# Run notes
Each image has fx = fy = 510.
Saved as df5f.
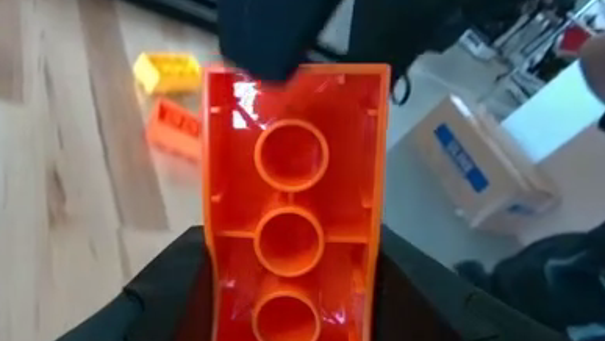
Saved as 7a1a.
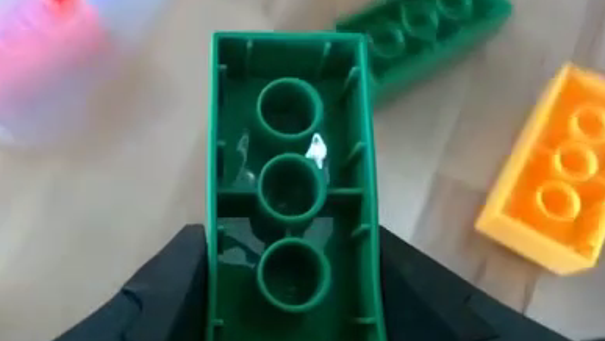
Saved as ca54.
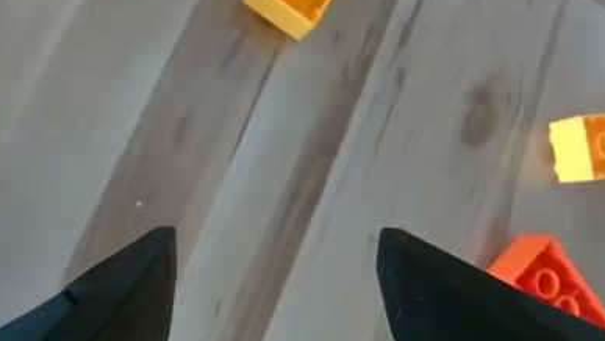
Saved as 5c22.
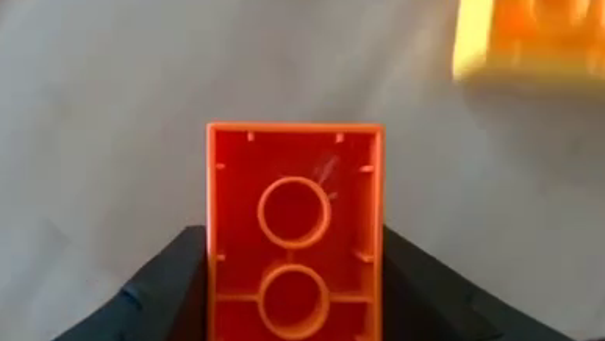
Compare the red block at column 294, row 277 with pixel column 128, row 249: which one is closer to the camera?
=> The red block at column 294, row 277.
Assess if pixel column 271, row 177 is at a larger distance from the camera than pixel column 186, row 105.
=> No.
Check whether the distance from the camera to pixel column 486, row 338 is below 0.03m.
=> No.
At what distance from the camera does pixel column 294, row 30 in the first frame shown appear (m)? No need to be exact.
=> About 0.08m.
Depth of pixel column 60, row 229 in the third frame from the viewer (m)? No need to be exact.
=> About 0.19m.
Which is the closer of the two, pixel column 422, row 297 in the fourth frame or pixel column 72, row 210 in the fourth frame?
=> Pixel column 422, row 297 in the fourth frame.
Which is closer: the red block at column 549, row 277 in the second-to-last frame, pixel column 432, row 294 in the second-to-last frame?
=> Pixel column 432, row 294 in the second-to-last frame.
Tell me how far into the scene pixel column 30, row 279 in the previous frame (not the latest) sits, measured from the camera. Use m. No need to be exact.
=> About 0.19m.
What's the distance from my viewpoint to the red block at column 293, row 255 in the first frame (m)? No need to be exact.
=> About 0.09m.
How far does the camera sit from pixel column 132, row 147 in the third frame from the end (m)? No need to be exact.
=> About 0.20m.
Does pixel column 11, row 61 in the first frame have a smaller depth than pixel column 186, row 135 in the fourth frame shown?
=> No.
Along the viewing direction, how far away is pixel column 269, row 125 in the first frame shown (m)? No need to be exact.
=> About 0.09m.
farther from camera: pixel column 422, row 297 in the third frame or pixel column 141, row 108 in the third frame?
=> Pixel column 141, row 108 in the third frame.
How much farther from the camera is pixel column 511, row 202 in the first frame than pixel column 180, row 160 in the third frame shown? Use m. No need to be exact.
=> 2.43m.
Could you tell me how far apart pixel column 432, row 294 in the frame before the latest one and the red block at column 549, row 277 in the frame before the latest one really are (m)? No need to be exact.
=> About 0.19m.
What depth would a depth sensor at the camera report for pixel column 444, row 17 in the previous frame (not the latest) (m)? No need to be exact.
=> About 0.27m.
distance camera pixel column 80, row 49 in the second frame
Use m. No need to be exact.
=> About 0.18m.
